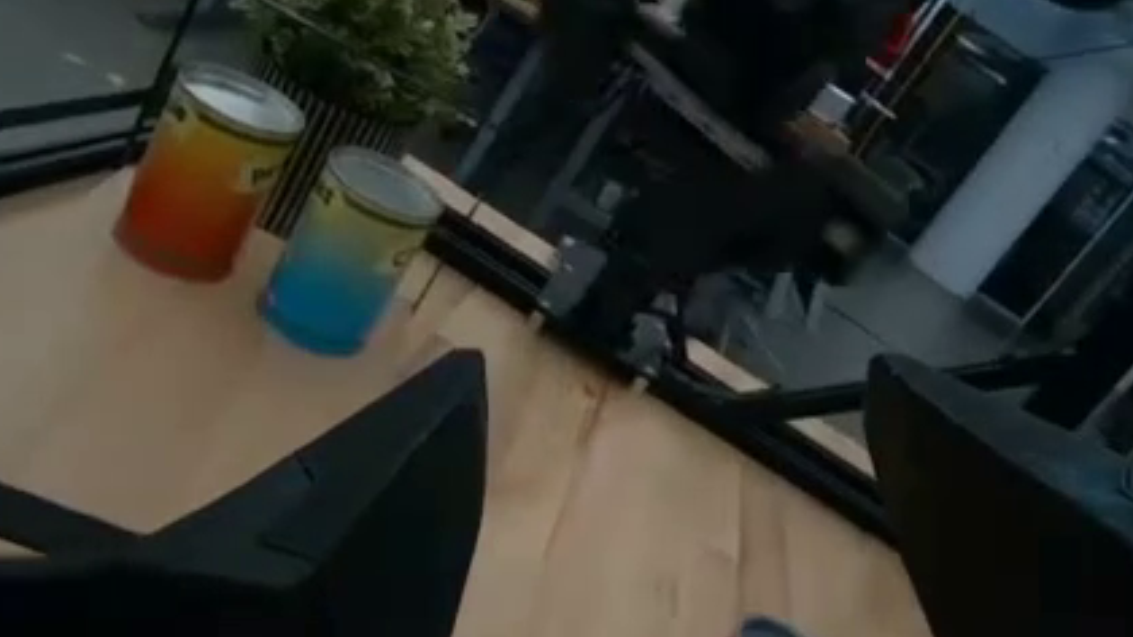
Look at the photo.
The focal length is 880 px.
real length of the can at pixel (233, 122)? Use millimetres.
113

